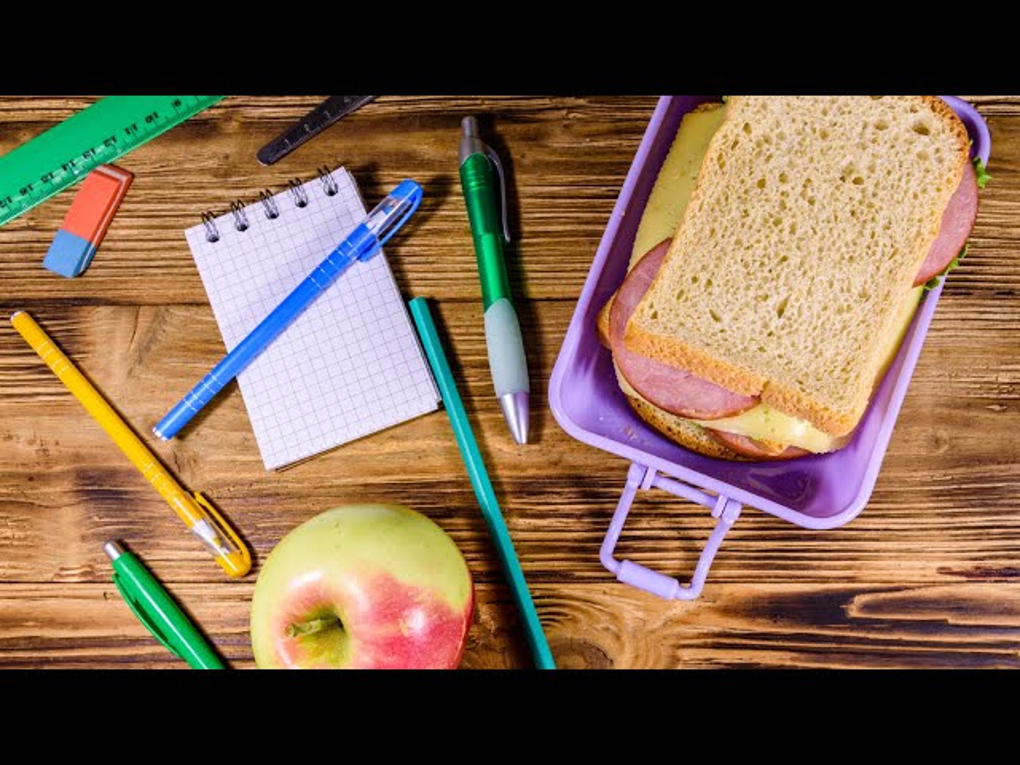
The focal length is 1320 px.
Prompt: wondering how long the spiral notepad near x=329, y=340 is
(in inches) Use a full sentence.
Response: The span of the spiral notepad near x=329, y=340 along its longest direction is 4.4 inches.

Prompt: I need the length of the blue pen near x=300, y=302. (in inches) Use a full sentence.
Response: Tip to tip, the blue pen near x=300, y=302 measures about 5.9 inches.

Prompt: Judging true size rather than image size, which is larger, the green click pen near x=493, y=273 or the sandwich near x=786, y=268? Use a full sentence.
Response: In the comparison of the green click pen near x=493, y=273 and the sandwich near x=786, y=268, the larger is the sandwich.

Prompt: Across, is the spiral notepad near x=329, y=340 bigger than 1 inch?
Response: Yes.

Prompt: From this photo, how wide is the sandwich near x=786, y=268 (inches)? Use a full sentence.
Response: From the image, the width of the sandwich near x=786, y=268 is estimated at 4.6 inches.

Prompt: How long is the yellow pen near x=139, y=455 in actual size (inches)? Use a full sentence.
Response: Tip to tip, the yellow pen near x=139, y=455 measures about 5.7 inches.

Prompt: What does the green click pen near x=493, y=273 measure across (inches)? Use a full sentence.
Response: The width across the green click pen near x=493, y=273 works out to 0.4 inches.

